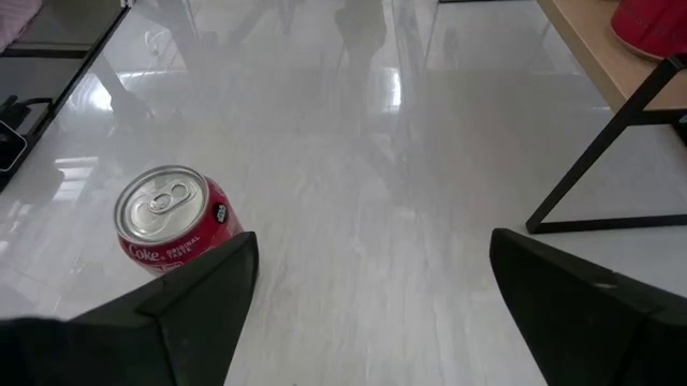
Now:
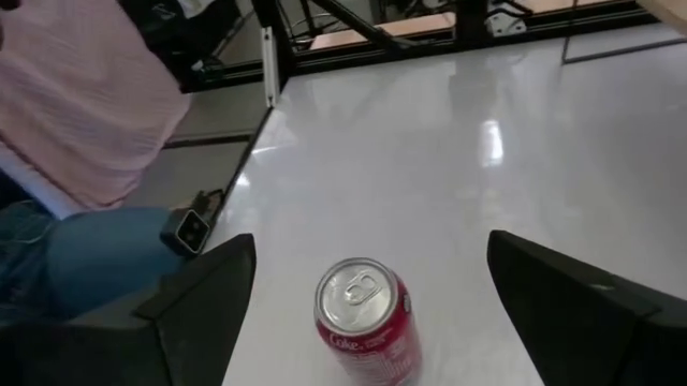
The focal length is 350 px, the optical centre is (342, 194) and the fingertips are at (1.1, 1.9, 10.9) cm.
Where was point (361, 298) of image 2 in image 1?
[167, 207]
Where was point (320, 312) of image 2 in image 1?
[119, 222]
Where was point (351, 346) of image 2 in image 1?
[151, 257]
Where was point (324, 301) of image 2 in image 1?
[127, 211]
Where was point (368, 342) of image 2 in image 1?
[171, 252]
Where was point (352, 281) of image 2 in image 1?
[161, 190]
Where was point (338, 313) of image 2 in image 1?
[140, 223]
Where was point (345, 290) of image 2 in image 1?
[151, 198]
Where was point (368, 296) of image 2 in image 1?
[176, 205]
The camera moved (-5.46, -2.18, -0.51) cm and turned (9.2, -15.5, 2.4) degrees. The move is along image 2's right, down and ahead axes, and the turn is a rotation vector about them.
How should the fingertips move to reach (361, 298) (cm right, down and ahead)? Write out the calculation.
Same point in image 1: (167, 207)
Lens distortion: small
Corrected for the turn = (167, 207) rotated by (-9.2, 15.5, -2.4) degrees = (273, 266)
Disparity in x = 273 - 361 = -88 px
Pixels from centre = 273 - 342 = -69 px
Depth = (focal length * move right - pixels from centre * move ahead) / disparity = (350 * (-5.46) - (-69) * (-0.51)) / (-88) = (-1911 - 35.19) / (-88) = -1946.19 / (-88) = 22.1 cm
Right of the camera = (x - centre x) * depth / focal length = (361 - 342) * 22.1 / 350 = 1.2 cm
Down from the camera = (y - centre y) * depth / focal length = (298 - 194) * 22.1 / 350 = 6.6 cm
Offset = (right, down, depth) - fingertips = (1.2, 6.6, 22.1) - (1.1, 1.9, 10.9) = (0.1, 4.7, 11.2) cm
Between the fingers? no
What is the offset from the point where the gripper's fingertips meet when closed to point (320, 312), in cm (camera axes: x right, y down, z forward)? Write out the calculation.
Same point in image 1: (119, 222)
Lens distortion: small
Corrected for the turn = (119, 222) rotated by (-9.2, 15.5, -2.4) degrees = (234, 280)
Disparity in x = 234 - 320 = -86 px
Pixels from centre = 234 - 342 = -108 px
Depth = (focal length * move right - pixels from centre * move ahead) / disparity = (350 * (-5.46) - (-108) * (-0.51)) / (-86) = (-1911 - 55.08) / (-86) = -1966.08 / (-86) = 22.9 cm
Right of the camera = (x - centre x) * depth / focal length = (320 - 342) * 22.9 / 350 = -1.4 cm
Down from the camera = (y - centre y) * depth / focal length = (312 - 194) * 22.9 / 350 = 7.7 cm
Offset = (right, down, depth) - fingertips = (-1.4, 7.7, 22.9) - (1.1, 1.9, 10.9) = (-2.5, 5.8, 12.0) cm
Between the fingers? no
